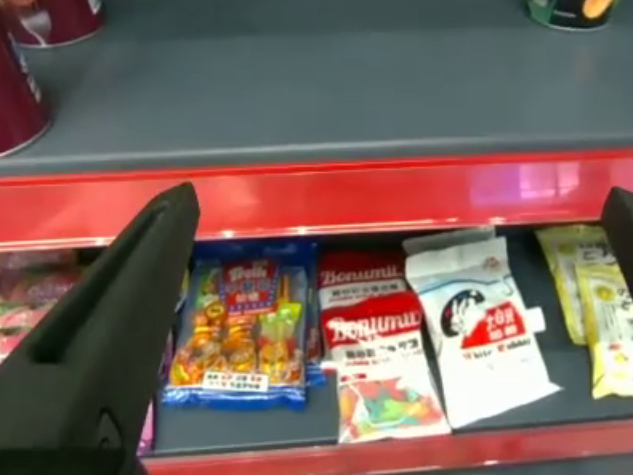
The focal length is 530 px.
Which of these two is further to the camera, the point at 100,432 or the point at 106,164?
the point at 106,164

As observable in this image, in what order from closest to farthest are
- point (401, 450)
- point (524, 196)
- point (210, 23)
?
point (524, 196), point (210, 23), point (401, 450)

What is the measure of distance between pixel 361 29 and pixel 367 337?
36.7 centimetres

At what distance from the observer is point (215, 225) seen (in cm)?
29.3

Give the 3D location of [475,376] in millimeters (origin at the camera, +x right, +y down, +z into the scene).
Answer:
(188, 164, 605)

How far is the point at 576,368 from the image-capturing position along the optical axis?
62.4cm

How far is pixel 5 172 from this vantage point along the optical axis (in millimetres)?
294

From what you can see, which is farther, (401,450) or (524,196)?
(401,450)

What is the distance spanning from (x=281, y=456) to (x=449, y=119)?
0.442m

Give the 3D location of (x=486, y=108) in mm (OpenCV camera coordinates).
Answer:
(102, -77, 305)

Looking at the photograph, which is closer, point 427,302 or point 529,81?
point 529,81

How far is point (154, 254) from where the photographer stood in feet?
0.340

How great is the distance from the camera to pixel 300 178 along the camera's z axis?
11.07 inches

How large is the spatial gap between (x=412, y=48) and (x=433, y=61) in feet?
0.074

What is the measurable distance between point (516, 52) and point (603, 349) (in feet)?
1.412

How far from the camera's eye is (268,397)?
1.984ft

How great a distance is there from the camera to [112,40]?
39.3cm

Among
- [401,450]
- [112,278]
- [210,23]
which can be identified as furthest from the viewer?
[401,450]

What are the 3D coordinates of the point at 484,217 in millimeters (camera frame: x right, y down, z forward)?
(95, -11, 287)

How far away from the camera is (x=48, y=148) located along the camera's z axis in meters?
0.302

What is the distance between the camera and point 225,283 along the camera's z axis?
0.702 m

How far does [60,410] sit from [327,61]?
0.319 m

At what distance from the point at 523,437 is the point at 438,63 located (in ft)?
1.492
